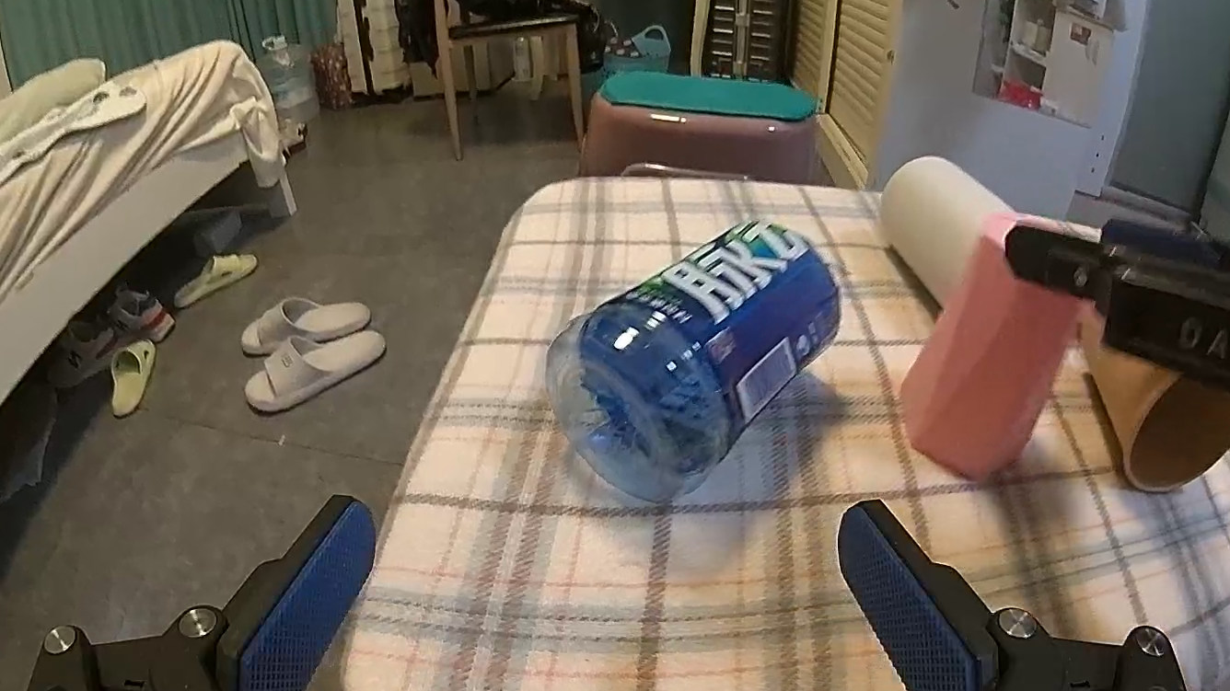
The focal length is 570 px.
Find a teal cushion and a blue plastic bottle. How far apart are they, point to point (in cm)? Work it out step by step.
Teal cushion: at (664, 92), depth ~ 74.3 cm
Blue plastic bottle: at (664, 374), depth ~ 17.1 cm
Gap in the image plane ~ 36.7 cm
Depth gap = 74.3 - 17.1 = 57.2 cm
Total distance = sqrt(gap in the image plane**2 + depth gap**2) = sqrt(36.7**2 + 57.2**2) = 68.0 cm
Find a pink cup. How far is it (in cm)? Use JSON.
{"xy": [976, 386], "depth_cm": 18.3}
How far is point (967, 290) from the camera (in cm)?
18.2
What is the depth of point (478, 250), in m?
1.32
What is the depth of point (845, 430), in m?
0.22
